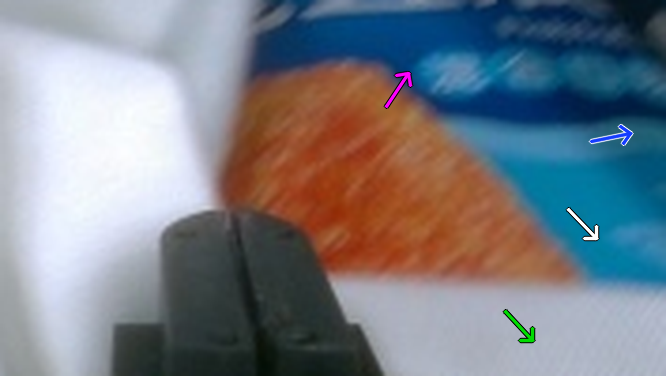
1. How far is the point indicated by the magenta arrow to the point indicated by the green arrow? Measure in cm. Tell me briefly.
Somewhere around 7.6 cm.
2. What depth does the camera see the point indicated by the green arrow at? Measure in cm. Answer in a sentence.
That's 11.5 cm.
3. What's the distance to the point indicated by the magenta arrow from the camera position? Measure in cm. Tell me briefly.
Approximately 17.6 cm.
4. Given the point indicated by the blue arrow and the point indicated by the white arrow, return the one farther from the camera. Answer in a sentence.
The point indicated by the blue arrow is farther.
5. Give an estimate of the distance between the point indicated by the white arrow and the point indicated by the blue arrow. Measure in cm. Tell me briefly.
Best guess: 3.3 cm.
